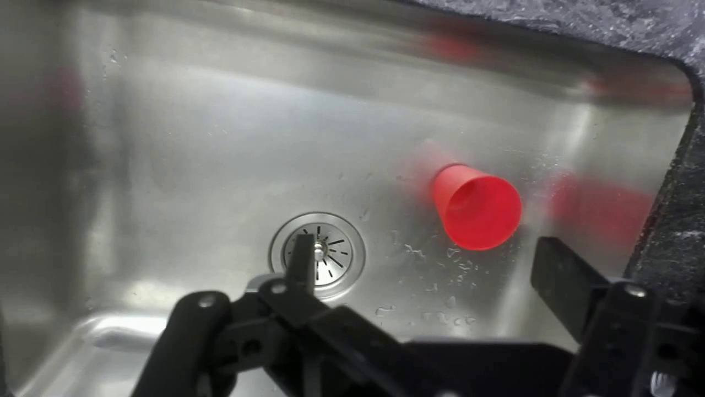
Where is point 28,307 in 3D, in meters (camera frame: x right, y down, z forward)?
(-0.317, 0.106, 0.396)

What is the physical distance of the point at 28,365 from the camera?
400 millimetres

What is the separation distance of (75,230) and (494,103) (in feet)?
1.590

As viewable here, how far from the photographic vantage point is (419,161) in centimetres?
47.0

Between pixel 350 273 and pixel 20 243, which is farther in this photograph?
pixel 350 273

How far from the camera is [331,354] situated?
0.289 ft

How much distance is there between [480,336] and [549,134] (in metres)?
0.284

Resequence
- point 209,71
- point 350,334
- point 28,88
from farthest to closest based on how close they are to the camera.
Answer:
point 209,71, point 28,88, point 350,334

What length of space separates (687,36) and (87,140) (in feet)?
1.793

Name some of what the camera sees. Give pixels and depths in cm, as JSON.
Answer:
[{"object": "sink floor", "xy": [220, 137], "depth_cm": 44.4}]

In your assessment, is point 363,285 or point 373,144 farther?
point 363,285

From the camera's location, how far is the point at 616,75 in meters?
0.370

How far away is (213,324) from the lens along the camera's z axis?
9.8cm

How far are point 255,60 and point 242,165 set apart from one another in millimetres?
114

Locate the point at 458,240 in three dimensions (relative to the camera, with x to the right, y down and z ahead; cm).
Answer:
(10.8, 4.2, 41.2)

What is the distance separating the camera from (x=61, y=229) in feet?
1.408

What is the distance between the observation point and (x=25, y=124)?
1.157 feet

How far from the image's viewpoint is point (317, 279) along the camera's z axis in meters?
0.513
